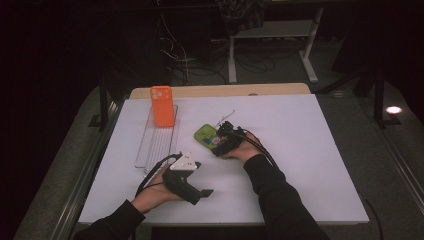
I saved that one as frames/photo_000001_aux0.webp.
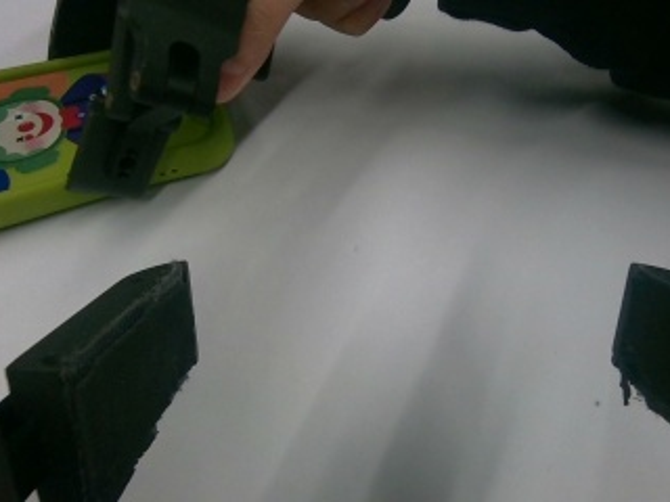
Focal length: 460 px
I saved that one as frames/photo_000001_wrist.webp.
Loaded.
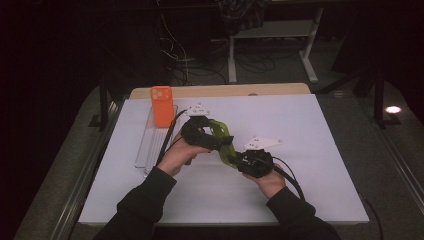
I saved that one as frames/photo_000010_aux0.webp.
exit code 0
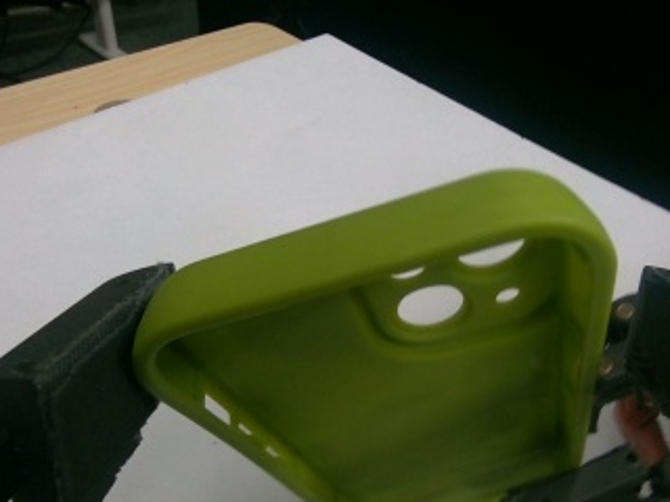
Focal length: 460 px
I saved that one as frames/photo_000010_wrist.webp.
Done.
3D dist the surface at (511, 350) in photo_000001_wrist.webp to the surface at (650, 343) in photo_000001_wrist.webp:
7.9 cm.
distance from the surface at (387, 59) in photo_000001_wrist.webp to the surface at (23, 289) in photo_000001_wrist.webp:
19.0 cm.
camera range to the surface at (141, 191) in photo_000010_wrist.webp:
30.1 cm.
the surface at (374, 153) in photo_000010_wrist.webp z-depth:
37.6 cm.
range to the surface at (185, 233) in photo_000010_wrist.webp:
28.5 cm.
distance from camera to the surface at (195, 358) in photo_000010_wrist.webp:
8.5 cm.
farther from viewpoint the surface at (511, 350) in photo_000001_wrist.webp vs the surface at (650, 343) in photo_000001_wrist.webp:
The surface at (511, 350) in photo_000001_wrist.webp.
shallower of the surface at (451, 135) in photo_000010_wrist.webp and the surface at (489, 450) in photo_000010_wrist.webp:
The surface at (489, 450) in photo_000010_wrist.webp.
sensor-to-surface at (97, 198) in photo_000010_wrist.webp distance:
29.2 cm.
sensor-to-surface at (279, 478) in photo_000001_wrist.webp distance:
13.2 cm.
